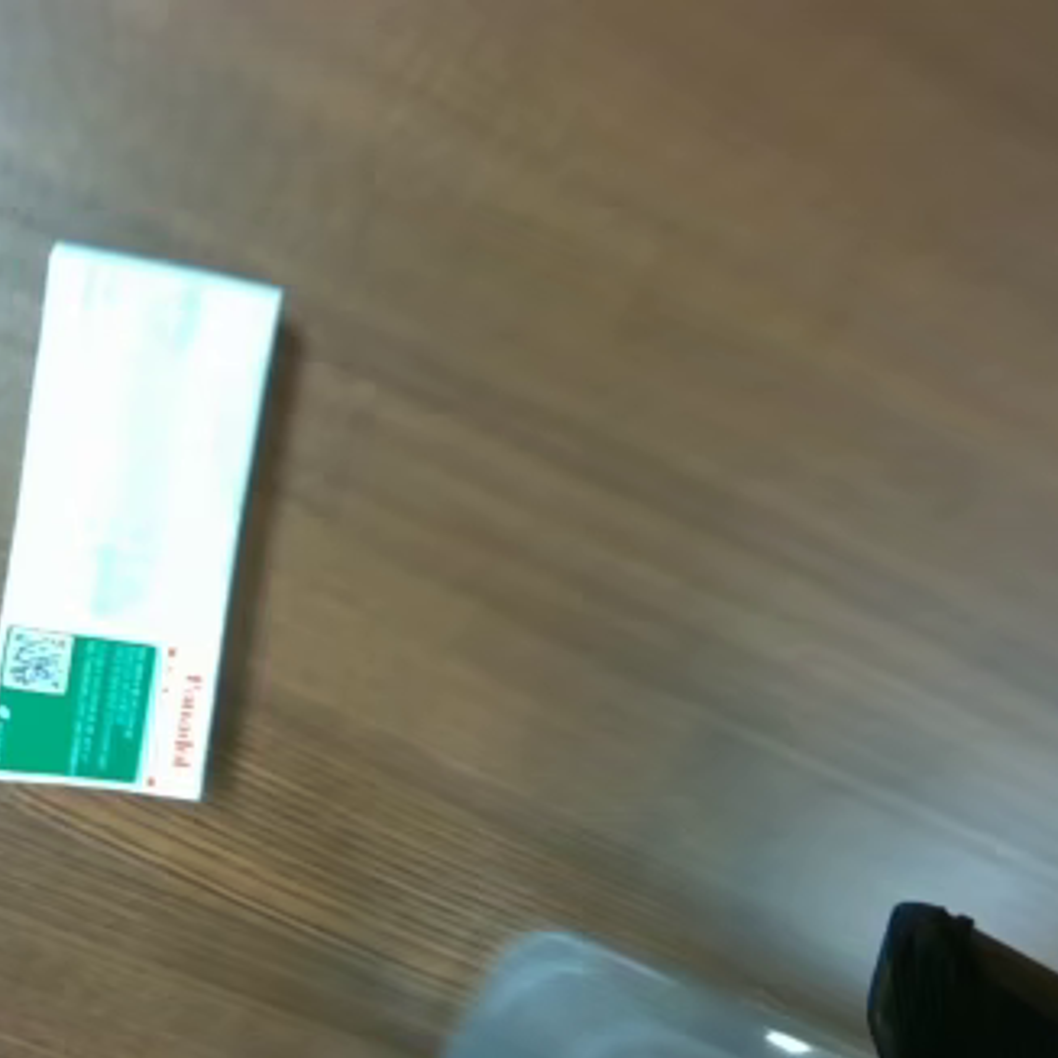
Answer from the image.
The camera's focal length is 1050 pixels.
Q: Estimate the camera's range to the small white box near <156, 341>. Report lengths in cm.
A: I'd estimate 23.6 cm.
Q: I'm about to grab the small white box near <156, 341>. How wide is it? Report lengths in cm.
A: Probably around 4.8 cm.
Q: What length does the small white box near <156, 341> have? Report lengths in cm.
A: Best guess, 11.8 cm.
